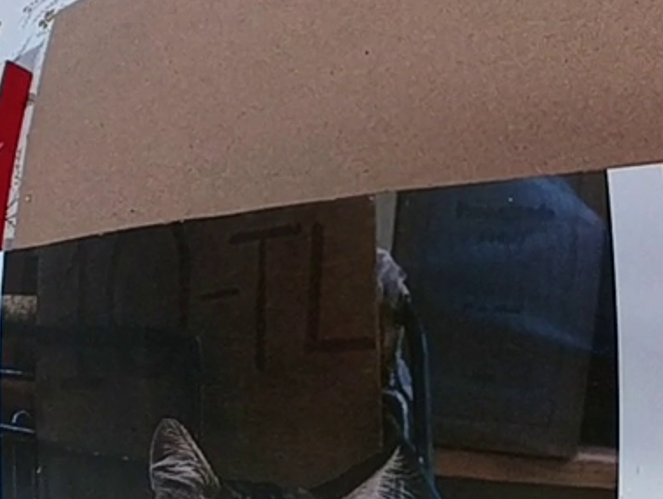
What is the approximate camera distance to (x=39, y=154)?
0.895ft

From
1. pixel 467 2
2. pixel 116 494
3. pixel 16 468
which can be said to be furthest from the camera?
pixel 16 468

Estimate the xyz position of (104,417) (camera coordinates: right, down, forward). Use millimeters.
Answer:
(-90, 63, 216)

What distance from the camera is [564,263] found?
0.490ft

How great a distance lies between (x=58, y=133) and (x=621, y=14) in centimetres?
24.6

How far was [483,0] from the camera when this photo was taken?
17.9 centimetres

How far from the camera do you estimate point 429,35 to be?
185 mm

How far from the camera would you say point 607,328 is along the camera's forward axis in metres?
0.14

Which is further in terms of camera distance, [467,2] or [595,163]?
[467,2]

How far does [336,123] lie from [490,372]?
0.308ft

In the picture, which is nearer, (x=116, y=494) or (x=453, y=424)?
(x=453, y=424)

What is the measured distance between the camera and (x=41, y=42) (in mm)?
311

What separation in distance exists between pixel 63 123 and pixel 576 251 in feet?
0.78

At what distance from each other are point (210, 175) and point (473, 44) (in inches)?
4.00

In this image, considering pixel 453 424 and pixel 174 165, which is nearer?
pixel 453 424

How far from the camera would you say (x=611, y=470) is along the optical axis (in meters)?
0.13

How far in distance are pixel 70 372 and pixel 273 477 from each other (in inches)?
4.19

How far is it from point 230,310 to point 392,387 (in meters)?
0.06

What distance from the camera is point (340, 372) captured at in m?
0.17

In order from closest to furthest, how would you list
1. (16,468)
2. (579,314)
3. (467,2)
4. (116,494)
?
1. (579,314)
2. (467,2)
3. (116,494)
4. (16,468)

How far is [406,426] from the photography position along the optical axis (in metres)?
0.16

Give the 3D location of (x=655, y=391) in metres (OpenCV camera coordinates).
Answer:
(0.081, 0.035, 0.131)

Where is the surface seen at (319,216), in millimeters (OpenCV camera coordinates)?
(-4, -10, 188)
